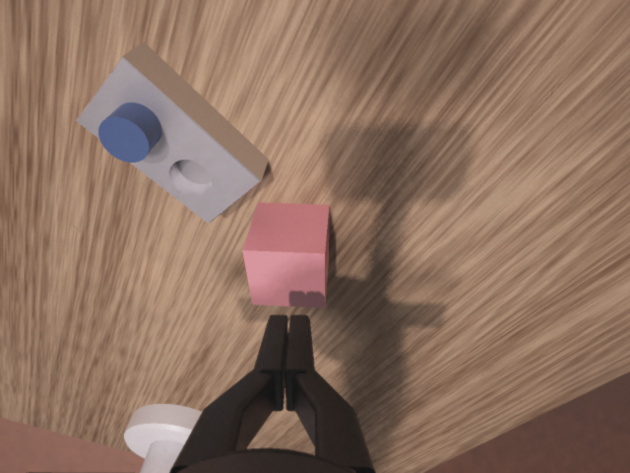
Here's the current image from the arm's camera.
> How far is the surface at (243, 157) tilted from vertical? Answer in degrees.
1
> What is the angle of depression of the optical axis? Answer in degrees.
50
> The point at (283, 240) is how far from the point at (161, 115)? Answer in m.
0.070
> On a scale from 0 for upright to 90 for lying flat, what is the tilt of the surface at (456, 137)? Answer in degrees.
90
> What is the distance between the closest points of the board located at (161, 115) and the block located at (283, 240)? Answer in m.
0.013
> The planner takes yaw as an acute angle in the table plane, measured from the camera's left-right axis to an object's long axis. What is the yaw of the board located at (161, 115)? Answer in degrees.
48
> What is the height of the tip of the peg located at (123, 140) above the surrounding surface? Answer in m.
0.013
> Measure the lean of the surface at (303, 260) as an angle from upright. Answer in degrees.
90
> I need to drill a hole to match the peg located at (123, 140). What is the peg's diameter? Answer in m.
0.018
